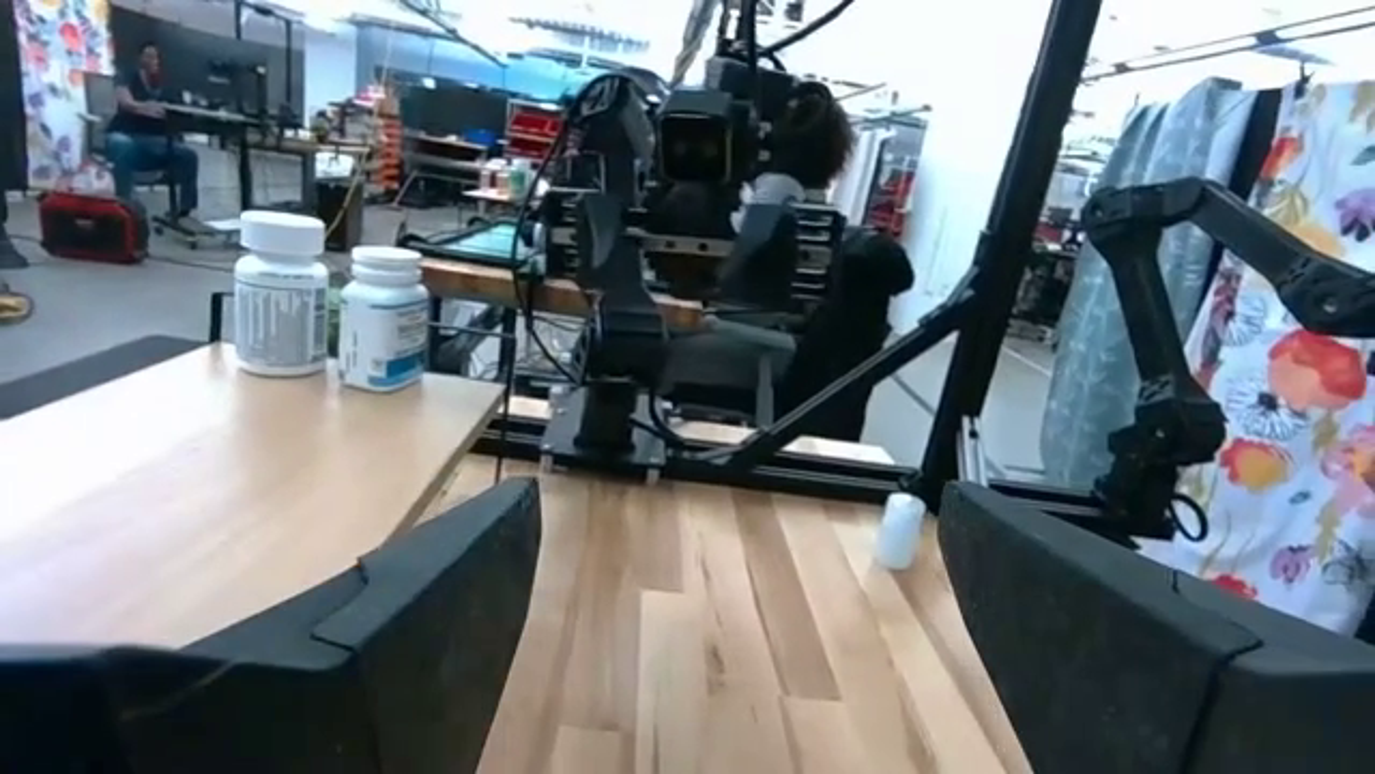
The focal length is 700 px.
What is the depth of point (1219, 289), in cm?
259.5
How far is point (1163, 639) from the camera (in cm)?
6.4
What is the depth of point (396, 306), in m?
0.423
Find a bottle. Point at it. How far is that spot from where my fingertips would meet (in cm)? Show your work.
Where the fingertips would meet: at (757, 515), depth ≈ 11.0 cm
Bottle: at (280, 271), depth ≈ 37.4 cm
Forward = object depth - fingertip depth = 37.4 - 11.0 = 26.4 cm
Right of the fingertips ≈ -23.4 cm
Down from the fingertips ≈ -8.5 cm
Distance = √(forward² + right² + down²) = √(26.4² + (-23.4)² + (-8.5)²) = 36.3 cm
